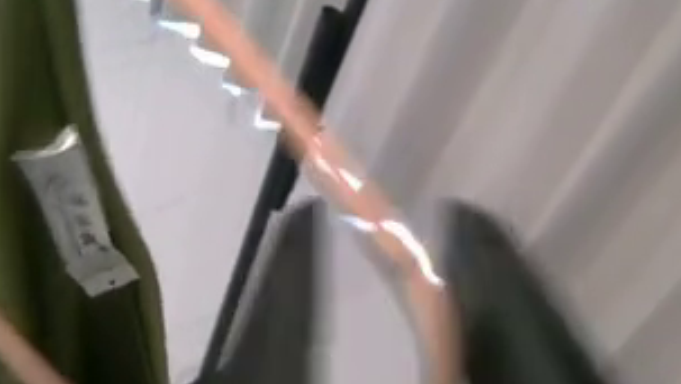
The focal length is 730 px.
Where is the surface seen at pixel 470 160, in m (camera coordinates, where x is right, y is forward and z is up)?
(0.279, 1.584, 0.065)

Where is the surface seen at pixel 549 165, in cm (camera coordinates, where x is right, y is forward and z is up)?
(40.8, 144.2, 5.1)

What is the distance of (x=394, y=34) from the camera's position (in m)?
1.632

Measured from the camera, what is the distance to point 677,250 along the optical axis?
4.249 ft

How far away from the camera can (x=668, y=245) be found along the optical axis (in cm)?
130.5

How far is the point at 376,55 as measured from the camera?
169.3 cm

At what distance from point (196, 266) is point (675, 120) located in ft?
3.071

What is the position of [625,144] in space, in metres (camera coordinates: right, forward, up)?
(0.508, 1.317, 0.082)

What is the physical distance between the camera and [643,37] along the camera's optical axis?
4.097 ft

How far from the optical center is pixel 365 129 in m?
1.765

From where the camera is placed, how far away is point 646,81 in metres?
1.266

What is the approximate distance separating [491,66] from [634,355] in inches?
24.94

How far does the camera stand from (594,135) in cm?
135.9

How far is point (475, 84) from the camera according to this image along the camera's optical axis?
152.6 cm

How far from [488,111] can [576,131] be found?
200 millimetres
